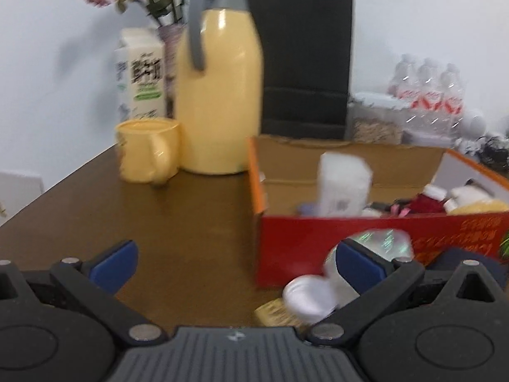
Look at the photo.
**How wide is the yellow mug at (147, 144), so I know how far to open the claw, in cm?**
9.1

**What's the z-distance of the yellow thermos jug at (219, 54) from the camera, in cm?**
42.1

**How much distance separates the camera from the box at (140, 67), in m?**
0.511

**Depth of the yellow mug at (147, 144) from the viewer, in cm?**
41.2

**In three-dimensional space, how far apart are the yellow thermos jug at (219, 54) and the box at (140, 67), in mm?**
171

